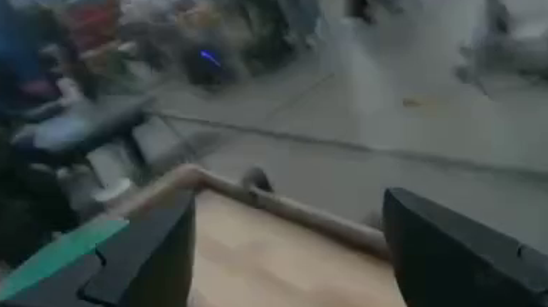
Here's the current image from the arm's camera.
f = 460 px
Give me the range from the camera to the surface at [385, 164].
A) 4.17 m B) 2.69 m
B
What's the distance from my viewpoint to the surface at [454, 85]?
A) 1.40 m B) 3.28 m C) 2.14 m D) 5.02 m
B
Could you tell me how far apart the surface at [454, 85] and the surface at [221, 256] really are?
A) 2.93 m B) 1.70 m
A
What is the distance between the surface at [476, 208] and the surface at [440, 131], measured point to point?
A) 0.47 m B) 0.77 m
B
Camera distance of the surface at [476, 208]?
A) 2.09 m B) 4.23 m
A
Find the real distance, not the image one, between the surface at [385, 164] and the surface at [224, 164].
A) 0.33 m B) 2.70 m C) 1.34 m D) 0.67 m
C
